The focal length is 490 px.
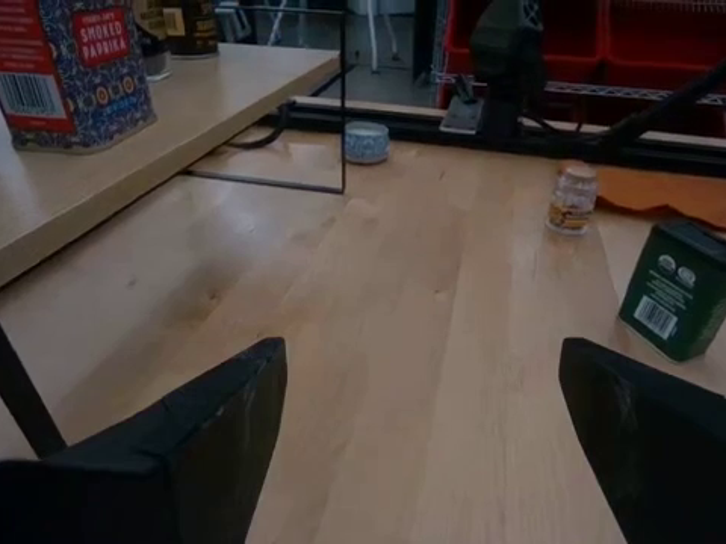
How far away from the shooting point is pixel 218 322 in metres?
0.370

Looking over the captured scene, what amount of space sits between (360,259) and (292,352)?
131 millimetres

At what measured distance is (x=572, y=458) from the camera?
0.272 metres

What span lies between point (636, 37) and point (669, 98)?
1441 millimetres

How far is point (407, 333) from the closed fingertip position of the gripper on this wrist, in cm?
25.4

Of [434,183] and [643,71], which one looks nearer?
[434,183]

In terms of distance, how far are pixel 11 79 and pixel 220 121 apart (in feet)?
0.322

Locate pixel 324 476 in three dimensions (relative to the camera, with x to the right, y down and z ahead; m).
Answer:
(-0.021, 0.111, 0.263)

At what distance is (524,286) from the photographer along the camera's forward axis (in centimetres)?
41.0

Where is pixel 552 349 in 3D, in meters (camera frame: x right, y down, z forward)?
(0.137, 0.056, 0.346)

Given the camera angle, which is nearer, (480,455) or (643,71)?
(480,455)

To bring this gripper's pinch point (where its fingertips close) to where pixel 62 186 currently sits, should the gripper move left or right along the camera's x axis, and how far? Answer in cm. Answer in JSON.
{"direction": "left", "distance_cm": 14.0}

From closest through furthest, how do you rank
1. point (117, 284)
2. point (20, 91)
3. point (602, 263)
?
point (20, 91), point (117, 284), point (602, 263)

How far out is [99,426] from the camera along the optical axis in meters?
0.291

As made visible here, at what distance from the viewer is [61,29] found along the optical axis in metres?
0.215

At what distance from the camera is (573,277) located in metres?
0.423

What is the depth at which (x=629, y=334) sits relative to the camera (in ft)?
1.182

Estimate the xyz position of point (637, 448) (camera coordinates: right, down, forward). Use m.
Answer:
(0.045, 0.029, 0.078)

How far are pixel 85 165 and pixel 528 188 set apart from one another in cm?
47.7

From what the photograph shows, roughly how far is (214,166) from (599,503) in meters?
0.547

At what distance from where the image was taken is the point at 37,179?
0.215 metres

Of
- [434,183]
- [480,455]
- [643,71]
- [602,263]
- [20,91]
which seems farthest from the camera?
[643,71]

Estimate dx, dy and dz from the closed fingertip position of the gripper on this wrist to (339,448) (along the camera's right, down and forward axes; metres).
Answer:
(-0.027, 0.080, 0.169)

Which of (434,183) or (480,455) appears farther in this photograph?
(434,183)

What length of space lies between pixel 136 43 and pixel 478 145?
19.97 inches

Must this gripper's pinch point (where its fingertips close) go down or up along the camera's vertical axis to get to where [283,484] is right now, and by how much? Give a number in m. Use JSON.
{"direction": "down", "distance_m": 0.092}

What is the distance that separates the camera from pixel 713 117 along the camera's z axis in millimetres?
1719
